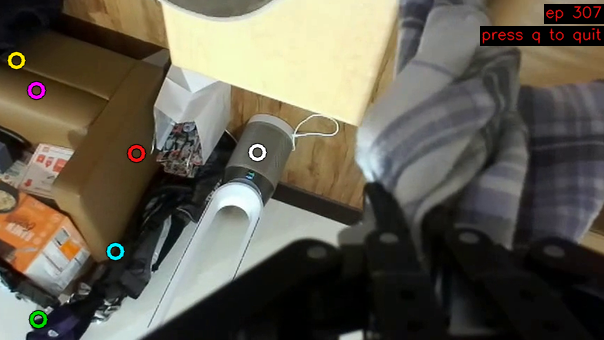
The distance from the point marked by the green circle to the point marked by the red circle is 2 feet.
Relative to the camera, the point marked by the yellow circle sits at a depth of 6 feet.
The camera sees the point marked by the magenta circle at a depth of 6 feet.
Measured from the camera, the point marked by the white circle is 7 feet away.
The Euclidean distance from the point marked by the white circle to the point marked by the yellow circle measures 3 feet.
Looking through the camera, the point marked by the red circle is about 6 feet away.
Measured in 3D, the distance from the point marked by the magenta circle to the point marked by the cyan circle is 2 feet.
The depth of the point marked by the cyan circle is 7 feet.
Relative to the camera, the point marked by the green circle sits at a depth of 6 feet.
